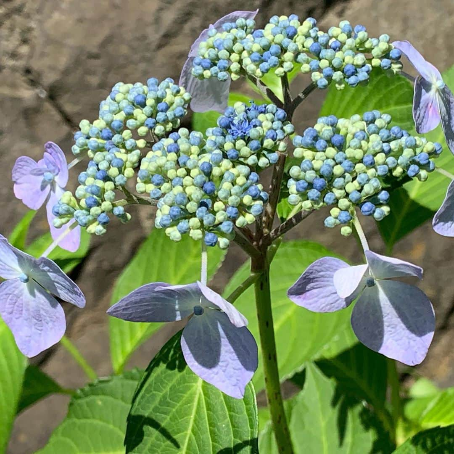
farther from camera: the dark purple petal near (220, 352) or the green leaf near (291, 317)? Answer in a sentence.
=> Given the dark purple petal near (220, 352) and the green leaf near (291, 317), the farther one from the lens is the green leaf.
Ignore everything else; how wide is the dark purple petal near (220, 352)? Use meters. Answer in a sentence.
=> Width-wise, the dark purple petal near (220, 352) comes in at 0.017 metres.
how long the pale violet petal near (157, 303) in real life
Use meters. Answer in a sentence.
=> Based on the photo, the length of the pale violet petal near (157, 303) is estimated at 0.018 metres.
